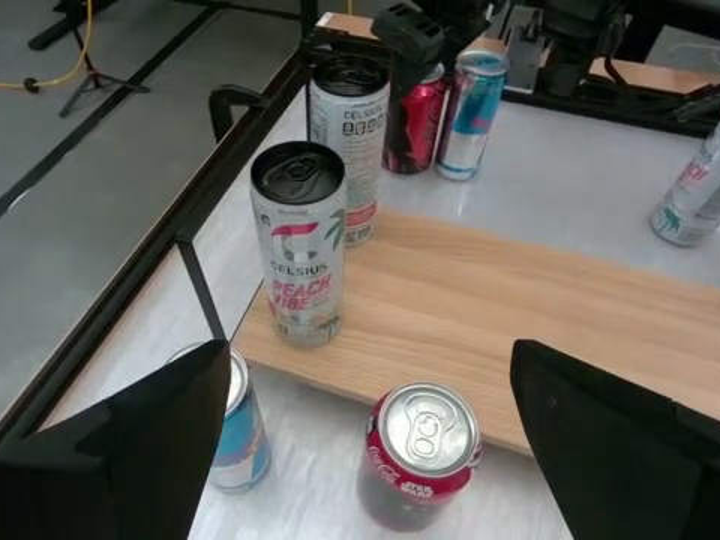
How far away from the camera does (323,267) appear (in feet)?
0.995

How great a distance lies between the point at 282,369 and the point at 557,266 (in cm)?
25.9

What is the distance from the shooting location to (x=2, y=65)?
227.5 cm

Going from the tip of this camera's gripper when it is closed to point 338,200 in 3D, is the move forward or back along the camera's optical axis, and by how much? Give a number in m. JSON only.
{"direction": "forward", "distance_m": 0.165}

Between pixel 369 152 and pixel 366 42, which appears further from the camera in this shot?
pixel 366 42

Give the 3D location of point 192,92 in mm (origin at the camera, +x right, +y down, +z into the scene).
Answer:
(-784, -831, 2217)

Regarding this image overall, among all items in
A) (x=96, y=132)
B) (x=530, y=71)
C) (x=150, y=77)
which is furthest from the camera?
(x=150, y=77)

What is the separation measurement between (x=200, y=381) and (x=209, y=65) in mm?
2633

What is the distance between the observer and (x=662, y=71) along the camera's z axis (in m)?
0.750

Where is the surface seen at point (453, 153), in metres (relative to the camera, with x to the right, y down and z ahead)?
(0.103, -0.130, 0.554)

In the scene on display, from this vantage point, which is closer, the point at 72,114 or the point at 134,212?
the point at 134,212

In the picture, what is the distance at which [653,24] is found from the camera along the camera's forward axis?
2.790 feet

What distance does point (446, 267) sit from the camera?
43.4 cm

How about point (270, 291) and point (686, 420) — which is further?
point (270, 291)

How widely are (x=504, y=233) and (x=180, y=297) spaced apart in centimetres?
34.1

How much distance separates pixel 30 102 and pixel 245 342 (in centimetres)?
235.1

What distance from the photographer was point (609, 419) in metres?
0.077

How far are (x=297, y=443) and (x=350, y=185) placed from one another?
0.676 ft

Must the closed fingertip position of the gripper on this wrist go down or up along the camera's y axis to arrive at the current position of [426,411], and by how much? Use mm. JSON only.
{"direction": "down", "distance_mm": 57}

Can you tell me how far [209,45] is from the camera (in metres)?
2.509

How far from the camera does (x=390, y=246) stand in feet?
1.465

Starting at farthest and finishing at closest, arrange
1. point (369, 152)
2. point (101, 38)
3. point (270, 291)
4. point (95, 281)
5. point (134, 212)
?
point (101, 38) > point (134, 212) > point (95, 281) > point (369, 152) > point (270, 291)

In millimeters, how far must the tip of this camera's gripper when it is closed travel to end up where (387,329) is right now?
281

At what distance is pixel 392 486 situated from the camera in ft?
0.862

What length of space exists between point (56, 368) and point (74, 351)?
19 mm

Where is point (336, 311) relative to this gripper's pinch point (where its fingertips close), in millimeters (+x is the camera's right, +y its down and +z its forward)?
(-19, 10, 247)

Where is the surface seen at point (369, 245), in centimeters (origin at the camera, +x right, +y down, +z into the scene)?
(0.8, -2.2, 44.6)
